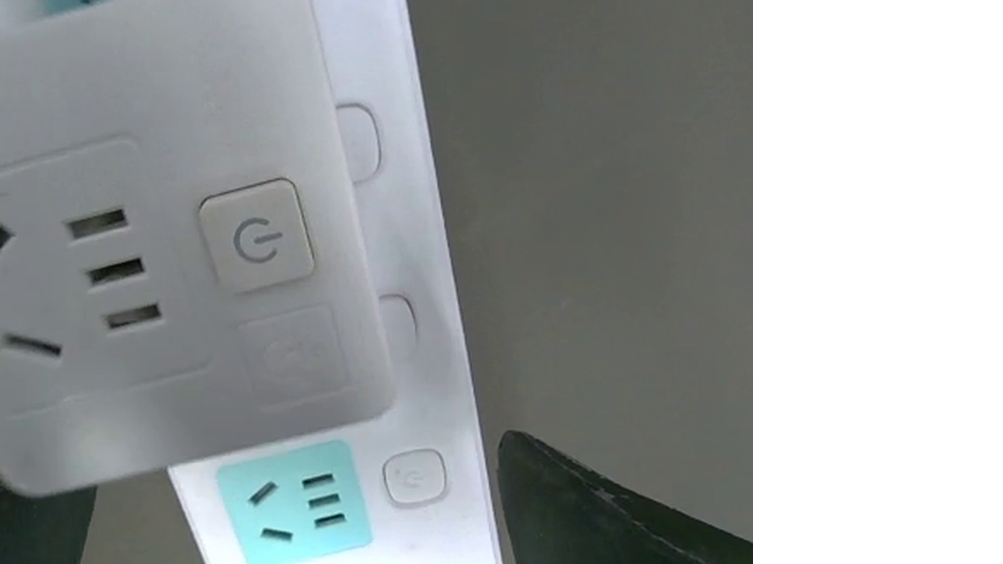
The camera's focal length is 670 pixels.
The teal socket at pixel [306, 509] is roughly 0.033 metres across.
